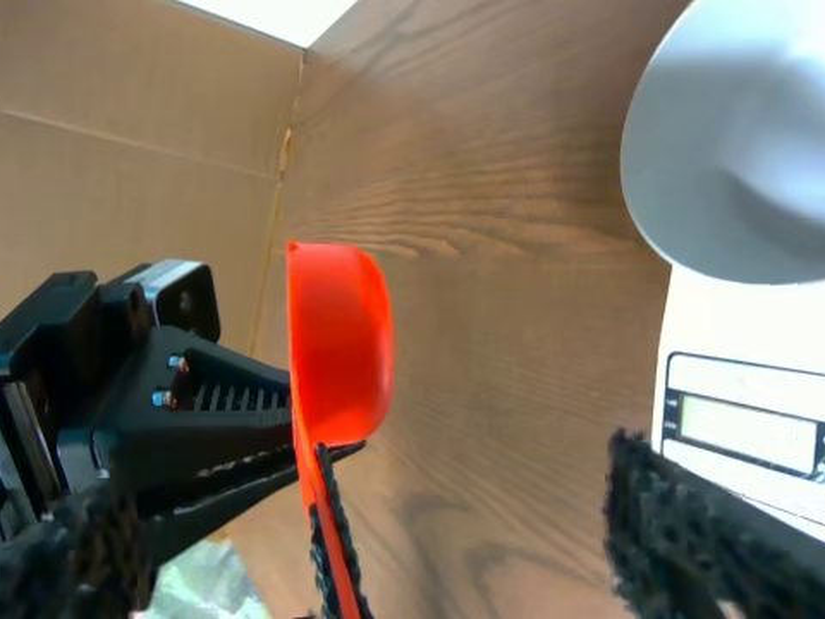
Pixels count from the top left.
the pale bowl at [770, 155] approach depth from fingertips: 15 centimeters
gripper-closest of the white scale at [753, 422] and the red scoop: The red scoop
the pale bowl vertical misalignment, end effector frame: Up by 4 centimeters
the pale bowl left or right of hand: Right
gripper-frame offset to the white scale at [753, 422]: Right by 16 centimeters; down by 6 centimeters; forward by 11 centimeters
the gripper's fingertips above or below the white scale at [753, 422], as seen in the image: Below
